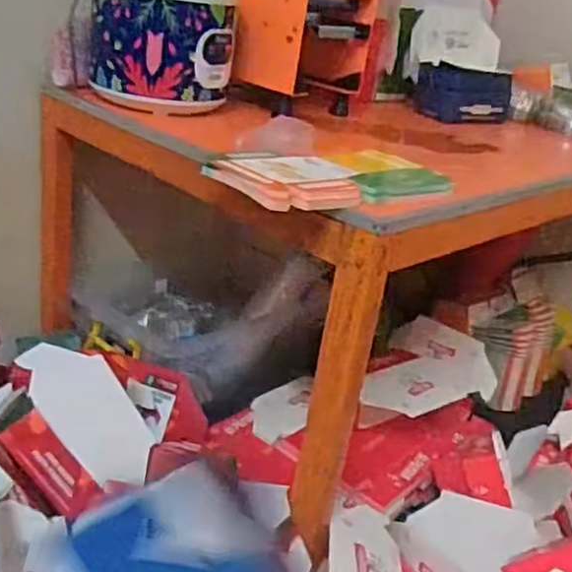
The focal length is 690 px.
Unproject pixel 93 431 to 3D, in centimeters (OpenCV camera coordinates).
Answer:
(-29.1, 22.0, 101.9)

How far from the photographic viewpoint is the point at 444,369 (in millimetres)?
1367

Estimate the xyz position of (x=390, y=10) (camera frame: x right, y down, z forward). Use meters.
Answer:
(0.223, -0.594, 1.505)

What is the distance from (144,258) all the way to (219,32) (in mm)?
522

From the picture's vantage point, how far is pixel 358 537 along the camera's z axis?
3.413 feet

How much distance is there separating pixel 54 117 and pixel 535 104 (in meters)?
1.08

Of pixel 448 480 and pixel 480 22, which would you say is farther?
pixel 480 22

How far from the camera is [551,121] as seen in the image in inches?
63.70

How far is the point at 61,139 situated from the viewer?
1.31 metres

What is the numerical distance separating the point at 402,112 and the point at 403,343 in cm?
52.2

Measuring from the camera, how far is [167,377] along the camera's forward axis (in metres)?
1.21

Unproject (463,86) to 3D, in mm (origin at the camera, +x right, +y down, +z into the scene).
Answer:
(376, -426, 1499)

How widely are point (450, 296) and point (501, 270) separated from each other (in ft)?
0.67

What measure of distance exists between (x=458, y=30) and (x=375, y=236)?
974 millimetres

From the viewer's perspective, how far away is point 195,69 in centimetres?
115.0

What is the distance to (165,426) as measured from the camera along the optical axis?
1191 mm

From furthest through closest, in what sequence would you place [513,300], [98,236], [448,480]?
[513,300]
[98,236]
[448,480]

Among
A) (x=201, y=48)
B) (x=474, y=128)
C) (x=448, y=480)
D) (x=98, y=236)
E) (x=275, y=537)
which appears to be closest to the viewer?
(x=275, y=537)

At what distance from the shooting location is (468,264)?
5.666 feet

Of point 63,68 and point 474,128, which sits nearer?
point 63,68

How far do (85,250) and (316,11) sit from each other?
65.6 cm

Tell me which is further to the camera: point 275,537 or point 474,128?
point 474,128

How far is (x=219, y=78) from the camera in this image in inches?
47.30
